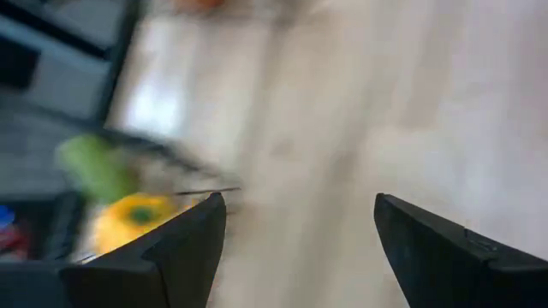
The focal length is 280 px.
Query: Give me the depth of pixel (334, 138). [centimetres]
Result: Roughly 27.5 centimetres from the viewpoint.
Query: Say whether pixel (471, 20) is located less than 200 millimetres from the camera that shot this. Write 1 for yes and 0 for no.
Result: 0
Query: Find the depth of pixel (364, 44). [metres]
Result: 0.274 metres.
